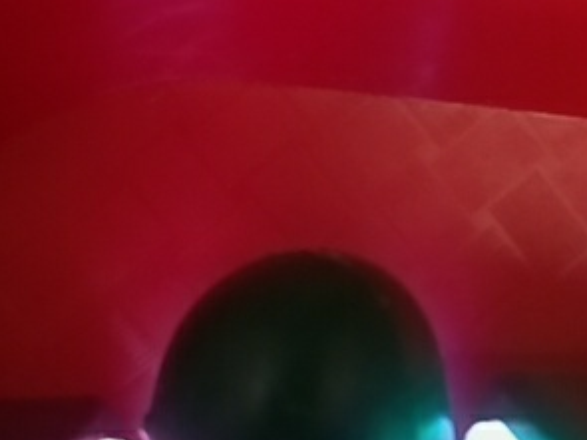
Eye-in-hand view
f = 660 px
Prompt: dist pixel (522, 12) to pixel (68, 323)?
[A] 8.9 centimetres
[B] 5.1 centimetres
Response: B

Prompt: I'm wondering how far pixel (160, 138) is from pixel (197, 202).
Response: 0.7 centimetres

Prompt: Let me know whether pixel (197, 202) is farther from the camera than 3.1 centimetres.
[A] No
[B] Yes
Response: B

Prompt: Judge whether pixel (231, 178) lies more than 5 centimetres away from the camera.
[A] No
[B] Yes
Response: B

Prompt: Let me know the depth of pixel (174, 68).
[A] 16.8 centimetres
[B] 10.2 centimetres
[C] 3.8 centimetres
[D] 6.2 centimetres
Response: D

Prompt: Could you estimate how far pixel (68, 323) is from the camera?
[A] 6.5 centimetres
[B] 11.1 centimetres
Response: A

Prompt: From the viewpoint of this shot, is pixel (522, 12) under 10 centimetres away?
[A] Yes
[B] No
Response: A

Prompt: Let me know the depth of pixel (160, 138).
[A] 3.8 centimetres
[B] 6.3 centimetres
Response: B

